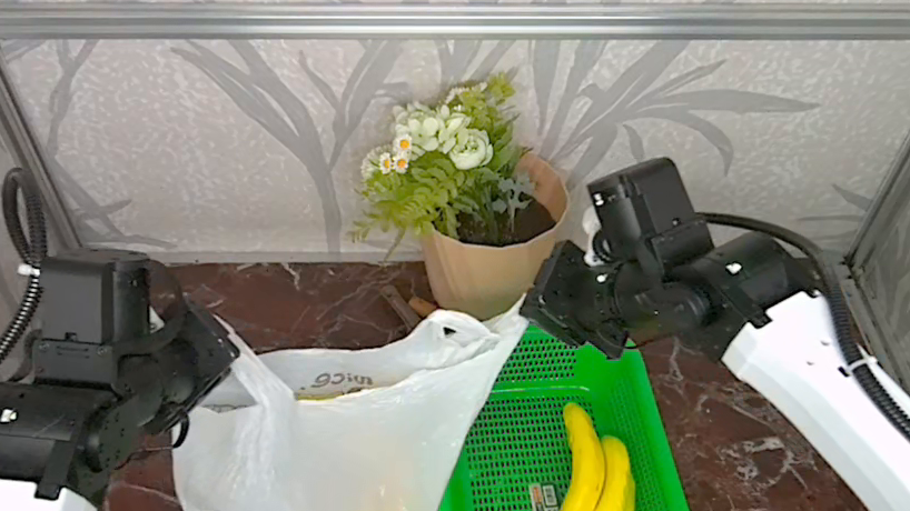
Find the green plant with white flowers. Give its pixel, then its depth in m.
(453, 162), 0.926 m
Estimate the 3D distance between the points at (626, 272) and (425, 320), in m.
0.216
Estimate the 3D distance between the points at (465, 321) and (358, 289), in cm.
45.2
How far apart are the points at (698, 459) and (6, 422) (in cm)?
80.3
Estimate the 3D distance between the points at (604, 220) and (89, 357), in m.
0.374
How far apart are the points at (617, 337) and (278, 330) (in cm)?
56.5
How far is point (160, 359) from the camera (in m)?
0.585
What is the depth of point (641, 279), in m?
0.623
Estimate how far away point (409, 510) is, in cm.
85.7
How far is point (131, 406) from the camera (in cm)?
51.1
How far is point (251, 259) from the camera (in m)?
1.251
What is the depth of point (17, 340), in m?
0.509
